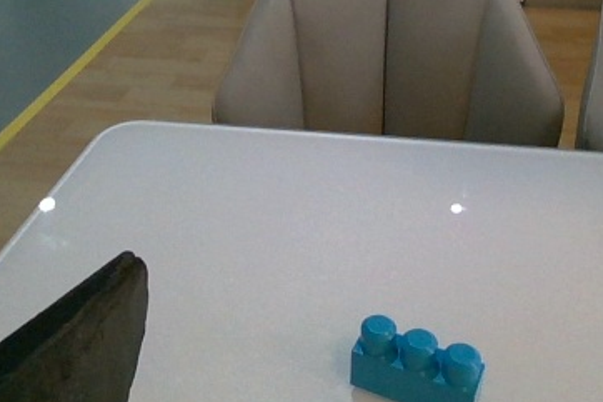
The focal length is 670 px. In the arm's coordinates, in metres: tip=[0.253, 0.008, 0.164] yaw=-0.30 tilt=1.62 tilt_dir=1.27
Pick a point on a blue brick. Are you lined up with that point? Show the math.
Blue brick: at (418, 367)
Going straight down, the gripper lands: below the picture
Offset right in the picture: about 0.043 m
Offset up in the picture: about 0.260 m
Picture right, in the arm's axes = (cos(yaw), sin(yaw)) = (cos(-0.30), sin(-0.30)) = (0.955, -0.296)
Picture up, in the arm's axes = (-sin(yaw), cos(yaw)) = (0.296, 0.955)
Move = offset right * picture right + offset up * picture up = 0.043 * (0.955, -0.296) + 0.260 * (0.296, 0.955) = (0.118, 0.236) m
Target = tip + move = (0.253, 0.008) + (0.118, 0.236) = (0.371, 0.244) m
Length of the move = sqrt(0.118^2 + 0.236^2) = 0.264 m
Lined up (within 0.02 m)? 0.264 >= 0.02, so no
